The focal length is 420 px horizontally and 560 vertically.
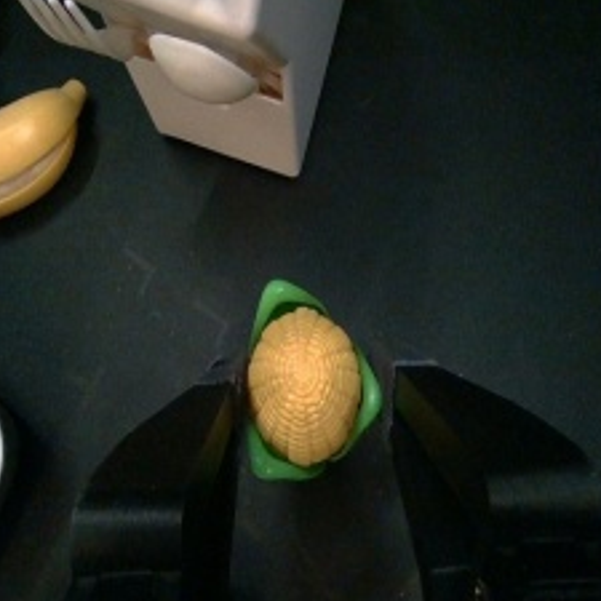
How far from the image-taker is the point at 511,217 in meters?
0.197

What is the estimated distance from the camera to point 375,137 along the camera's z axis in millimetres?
209

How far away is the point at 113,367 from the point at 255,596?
0.100 m

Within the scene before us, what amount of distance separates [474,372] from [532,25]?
0.458 feet

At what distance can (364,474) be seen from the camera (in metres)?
0.178

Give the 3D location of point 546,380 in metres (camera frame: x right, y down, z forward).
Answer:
(0.106, 0.026, 0.181)

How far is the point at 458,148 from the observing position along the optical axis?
0.205m

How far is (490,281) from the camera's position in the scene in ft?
0.628

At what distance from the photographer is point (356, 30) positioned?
222 millimetres

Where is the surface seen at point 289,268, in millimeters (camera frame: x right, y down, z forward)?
(-5, -11, 198)

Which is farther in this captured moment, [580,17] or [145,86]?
[580,17]

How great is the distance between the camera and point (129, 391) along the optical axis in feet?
0.625

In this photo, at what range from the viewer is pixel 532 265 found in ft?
0.629

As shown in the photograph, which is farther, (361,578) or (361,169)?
(361,169)

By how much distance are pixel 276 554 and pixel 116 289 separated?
0.118 m

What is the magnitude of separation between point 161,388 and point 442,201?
0.480 ft

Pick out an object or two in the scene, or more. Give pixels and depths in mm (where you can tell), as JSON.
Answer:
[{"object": "white box", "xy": [228, 65], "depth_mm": 113}, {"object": "corn", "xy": [305, 388]}, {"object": "banana", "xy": [14, 153], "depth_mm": 189}]
